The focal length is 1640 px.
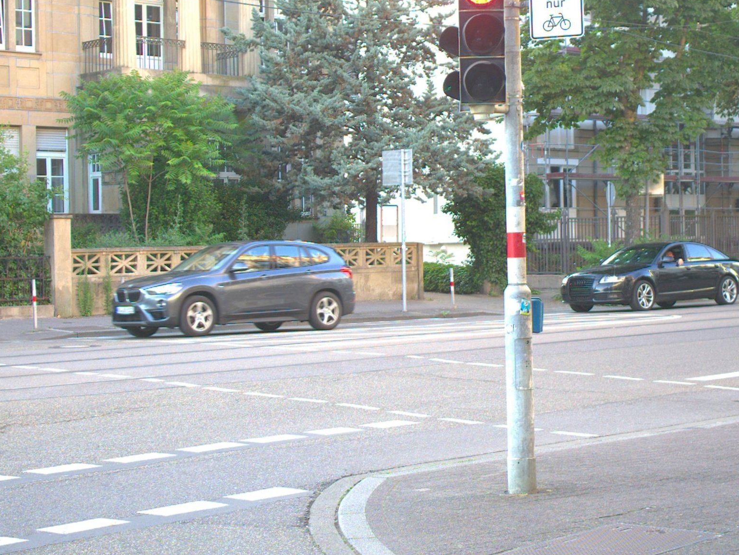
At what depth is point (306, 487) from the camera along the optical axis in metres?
10.5

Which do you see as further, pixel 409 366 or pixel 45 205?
pixel 45 205

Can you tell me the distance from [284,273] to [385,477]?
16557mm

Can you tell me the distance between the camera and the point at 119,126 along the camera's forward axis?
35211 mm

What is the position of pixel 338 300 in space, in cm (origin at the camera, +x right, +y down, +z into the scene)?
(-54, 40, 2819)

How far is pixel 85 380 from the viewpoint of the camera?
59.6ft

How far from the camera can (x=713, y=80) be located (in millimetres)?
41401

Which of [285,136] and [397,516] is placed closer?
[397,516]

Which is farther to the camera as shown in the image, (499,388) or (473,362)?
(473,362)

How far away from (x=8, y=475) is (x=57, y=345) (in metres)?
14.0

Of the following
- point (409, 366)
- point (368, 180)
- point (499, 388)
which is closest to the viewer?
point (499, 388)

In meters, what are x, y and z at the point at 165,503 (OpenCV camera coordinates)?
(-1.21, 1.34, 9.74)

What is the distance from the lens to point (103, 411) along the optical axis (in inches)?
590

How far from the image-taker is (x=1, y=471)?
11.1 m

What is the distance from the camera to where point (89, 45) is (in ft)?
133

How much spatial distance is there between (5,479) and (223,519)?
220cm

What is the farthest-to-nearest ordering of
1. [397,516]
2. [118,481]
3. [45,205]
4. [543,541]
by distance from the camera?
[45,205] > [118,481] > [397,516] > [543,541]

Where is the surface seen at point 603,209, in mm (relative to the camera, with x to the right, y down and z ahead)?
(7800, -2262, 54718)

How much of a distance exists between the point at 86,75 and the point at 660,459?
31.1 m

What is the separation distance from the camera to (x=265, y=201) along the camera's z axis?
4020cm

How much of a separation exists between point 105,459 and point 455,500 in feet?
10.1

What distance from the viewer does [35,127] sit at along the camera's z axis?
130 ft

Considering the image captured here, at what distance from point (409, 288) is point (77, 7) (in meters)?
10.7
